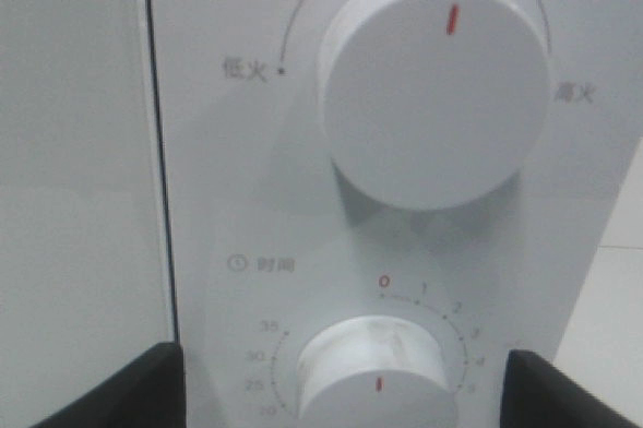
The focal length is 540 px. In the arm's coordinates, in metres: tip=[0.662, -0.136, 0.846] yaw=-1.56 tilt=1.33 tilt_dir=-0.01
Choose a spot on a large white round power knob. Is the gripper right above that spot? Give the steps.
Large white round power knob: at (437, 98)
Going straight down, the gripper lands at: (351, 384)
Error right in the image ≈ 0.005 m
Error up in the image ≈ 0.000 m
Image right, in the arm's axes = (cos(yaw), sin(yaw)) = (cos(-1.56), sin(-1.56)) = (0.011, -1.000)
Image up, in the arm's axes = (-sin(yaw), cos(yaw)) = (1.000, 0.011)
Move = error right · image right + error up · image up = 0.005 · (0.011, -1.000) + 0.000 · (1.000, 0.011) = (0.000, -0.005) m
New position = tip + move = (0.662, -0.136) + (0.000, -0.005) = (0.662, -0.141) m
Length of the move = √(0.000² + (-0.005)²) = 0.005 m
Lined up (within 0.02 m)? 0.005 < 0.02, so yes
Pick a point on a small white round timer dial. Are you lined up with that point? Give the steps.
Small white round timer dial: at (377, 382)
Going straight down, the gripper lands at: (351, 384)
Error right in the image ≈ 0.004 m
Error up in the image ≈ -0.004 m
Image right, in the arm's axes = (cos(yaw), sin(yaw)) = (cos(-1.56), sin(-1.56)) = (0.011, -1.000)
Image up, in the arm's axes = (-sin(yaw), cos(yaw)) = (1.000, 0.011)
Move = error right · image right + error up · image up = 0.004 · (0.011, -1.000) + (-0.004) · (1.000, 0.011) = (-0.004, -0.004) m
New position = tip + move = (0.662, -0.136) + (-0.004, -0.004) = (0.658, -0.140) m
Length of the move = √((-0.004)² + (-0.004)²) = 0.006 m
Lined up (within 0.02 m)? 0.006 < 0.02, so yes
